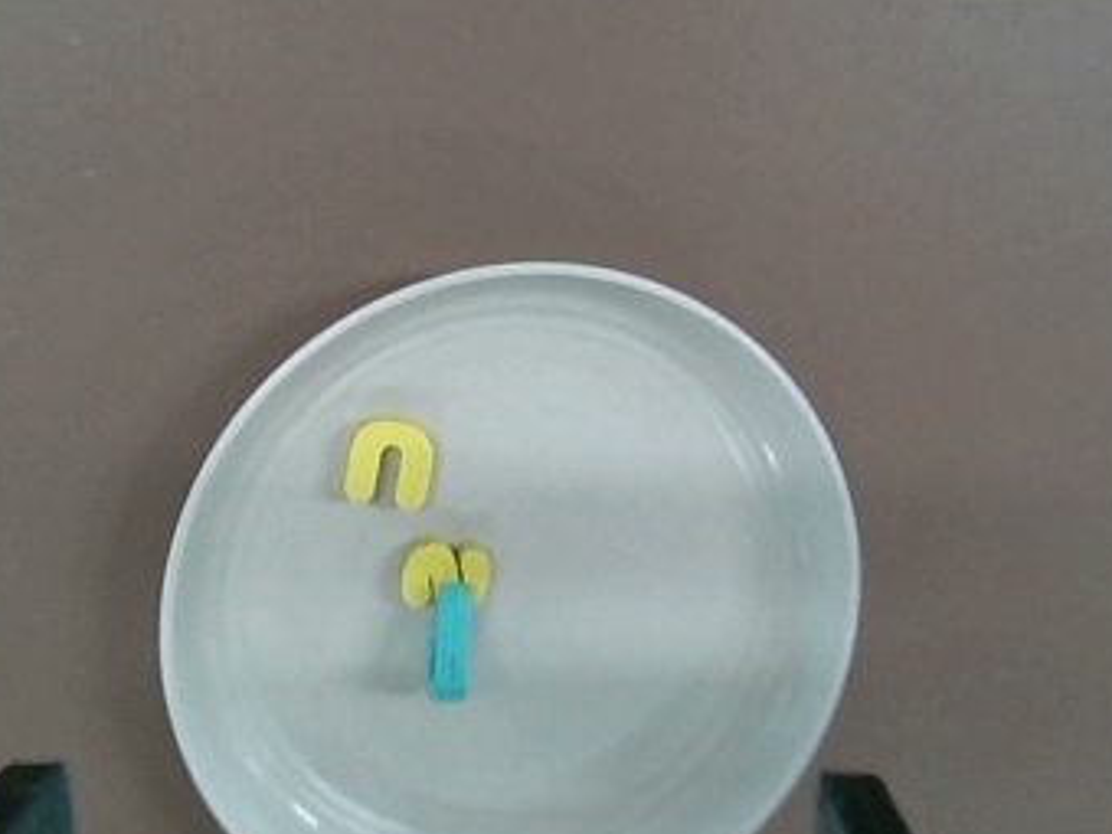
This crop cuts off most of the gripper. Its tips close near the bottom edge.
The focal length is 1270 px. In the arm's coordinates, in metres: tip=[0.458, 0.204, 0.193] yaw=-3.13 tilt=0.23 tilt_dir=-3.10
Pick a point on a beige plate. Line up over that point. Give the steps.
Beige plate: pixel (636, 430)
Spot straight below the gripper: (330, 482)
Error right in the picture ≈ 0.088 m
Error up in the picture ≈ 0.010 m
Picture right, in the arm's axes = (cos(yaw), sin(yaw)) = (cos(-3.13), sin(-3.13)) = (-1.000, -0.012)
Picture up, in the arm's axes = (-sin(yaw), cos(yaw)) = (0.012, -1.000)
Move = error right × picture right + error up × picture up = 0.088 × (-1.000, -0.012) + 0.010 × (0.012, -1.000) = (-0.088, -0.011) m
Target = tip + move = (0.458, 0.204) + (-0.088, -0.011) = (0.370, 0.193) m
Distance to move = √((-0.088)² + (-0.011)²) = 0.089 m
Already lined up (within 0.02 m)? 0.089 ≥ 0.02, so no
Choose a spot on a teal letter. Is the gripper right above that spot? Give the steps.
Teal letter: pixel (452, 655)
Spot straight below the gripper: (330, 482)
Error right in the picture ≈ 0.030 m
Error up in the picture ≈ -0.047 m
Picture right, in the arm's axes = (cos(yaw), sin(yaw)) = (cos(-3.13), sin(-3.13)) = (-1.000, -0.012)
Picture up, in the arm's axes = (-sin(yaw), cos(yaw)) = (0.012, -1.000)
Move = error right × picture right + error up × picture up = 0.030 × (-1.000, -0.012) + (-0.047) × (0.012, -1.000) = (-0.031, 0.047) m
Target = tip + move = (0.458, 0.204) + (-0.031, 0.047) = (0.427, 0.251) m
Distance to move = √((-0.031)² + 0.047²) = 0.056 m
Lined up (within 0.02 m)? 0.056 ≥ 0.02, so no
